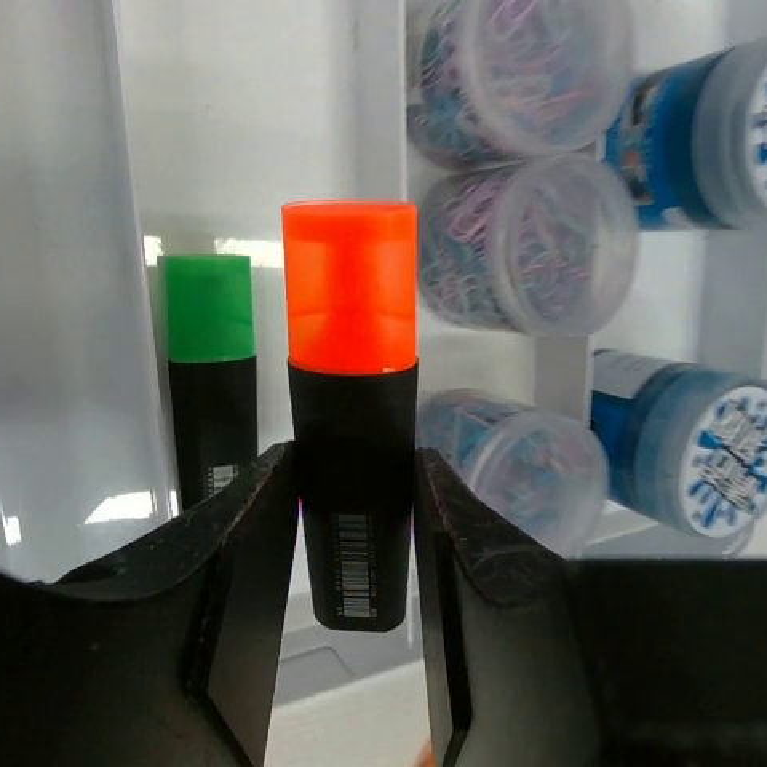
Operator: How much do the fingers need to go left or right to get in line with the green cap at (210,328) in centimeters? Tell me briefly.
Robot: Something like 4.6cm to the left.
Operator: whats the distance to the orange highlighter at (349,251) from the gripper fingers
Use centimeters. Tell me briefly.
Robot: It measures 5.6cm.
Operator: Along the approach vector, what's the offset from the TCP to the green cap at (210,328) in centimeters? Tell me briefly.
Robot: Estimated 5.3cm.
